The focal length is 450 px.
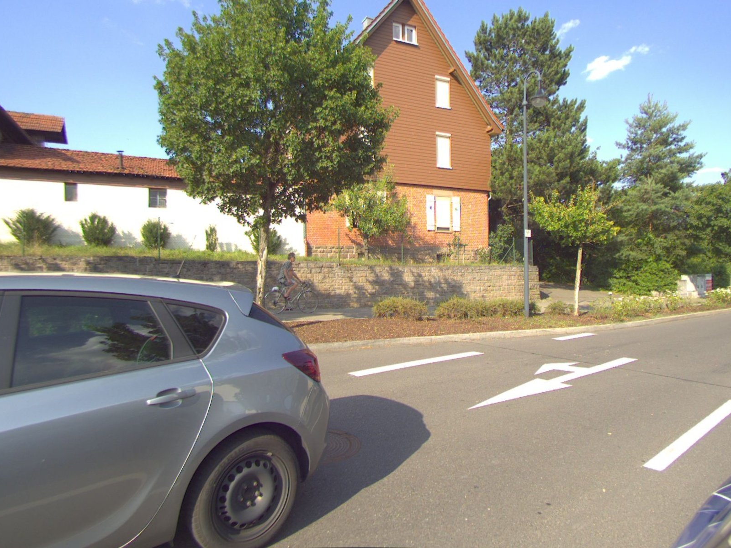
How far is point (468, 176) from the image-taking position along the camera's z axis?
2324cm

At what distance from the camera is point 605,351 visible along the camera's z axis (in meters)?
8.62

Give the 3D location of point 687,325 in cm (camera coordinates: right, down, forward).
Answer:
(953, 146, 1348)

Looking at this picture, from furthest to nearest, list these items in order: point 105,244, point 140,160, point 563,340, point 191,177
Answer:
point 140,160, point 105,244, point 563,340, point 191,177

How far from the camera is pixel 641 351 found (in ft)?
28.6

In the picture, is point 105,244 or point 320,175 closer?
point 320,175

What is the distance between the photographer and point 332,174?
10690 millimetres

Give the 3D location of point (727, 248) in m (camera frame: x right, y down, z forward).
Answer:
(19.34, -1.31, 24.35)

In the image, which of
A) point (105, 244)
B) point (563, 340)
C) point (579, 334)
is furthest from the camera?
point (105, 244)

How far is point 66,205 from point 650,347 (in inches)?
733

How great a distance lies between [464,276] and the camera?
64.2 feet

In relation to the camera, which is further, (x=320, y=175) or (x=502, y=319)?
(x=502, y=319)

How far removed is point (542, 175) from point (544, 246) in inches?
573

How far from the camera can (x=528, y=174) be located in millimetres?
21655

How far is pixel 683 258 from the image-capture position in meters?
27.7

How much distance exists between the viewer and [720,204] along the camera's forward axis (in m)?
23.1

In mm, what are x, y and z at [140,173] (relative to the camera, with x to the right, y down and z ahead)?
(-8606, -3708, 17292)

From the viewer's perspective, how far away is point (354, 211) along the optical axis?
1851cm

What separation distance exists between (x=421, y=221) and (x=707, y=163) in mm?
18508

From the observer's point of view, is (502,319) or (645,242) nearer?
(502,319)

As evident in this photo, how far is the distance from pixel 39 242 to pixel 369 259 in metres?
11.5

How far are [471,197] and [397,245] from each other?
16.7 feet

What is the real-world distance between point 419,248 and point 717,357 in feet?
47.5
